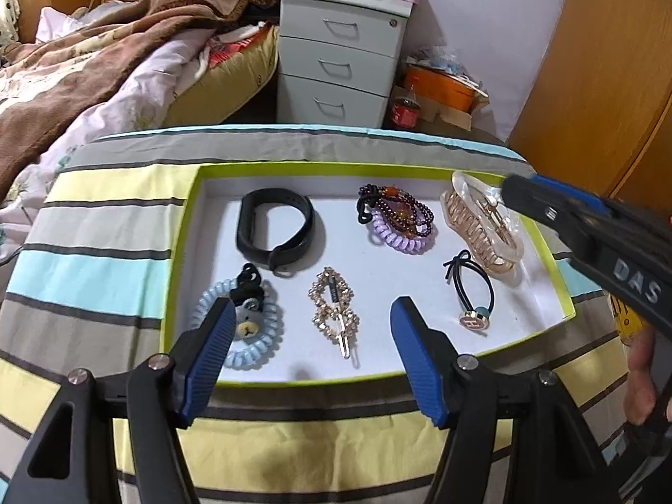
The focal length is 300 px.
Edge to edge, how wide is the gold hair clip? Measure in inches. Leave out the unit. 1.0
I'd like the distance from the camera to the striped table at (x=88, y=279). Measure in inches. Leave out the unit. 6.8
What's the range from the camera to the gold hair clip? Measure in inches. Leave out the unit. 7.1
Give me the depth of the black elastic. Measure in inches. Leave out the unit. 7.8
